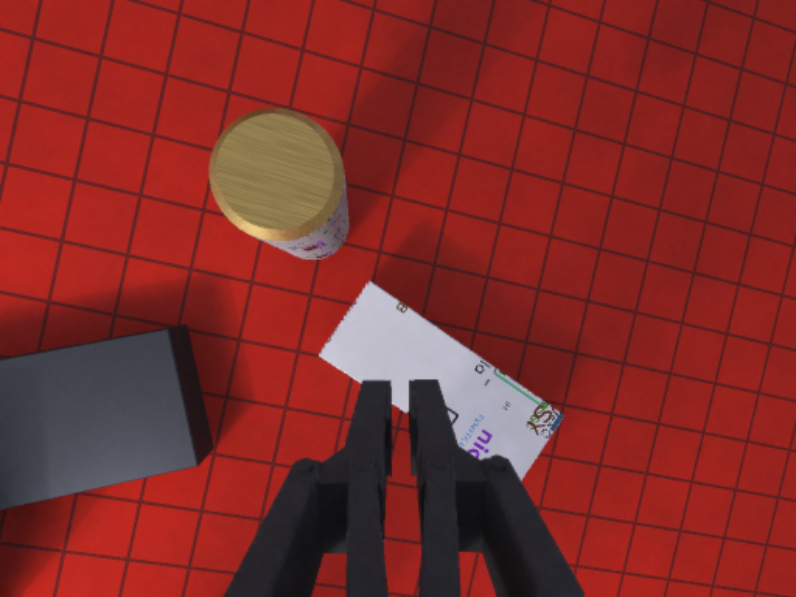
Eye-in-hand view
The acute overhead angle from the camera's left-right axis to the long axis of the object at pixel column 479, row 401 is 35 deg.
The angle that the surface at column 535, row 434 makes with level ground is 0 deg.
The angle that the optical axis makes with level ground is 83 deg.
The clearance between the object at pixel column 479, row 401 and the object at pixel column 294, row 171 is 32 millimetres.
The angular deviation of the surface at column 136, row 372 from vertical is 90 deg.
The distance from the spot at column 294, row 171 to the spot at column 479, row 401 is 195 millimetres.
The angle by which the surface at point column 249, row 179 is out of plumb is 90 deg.
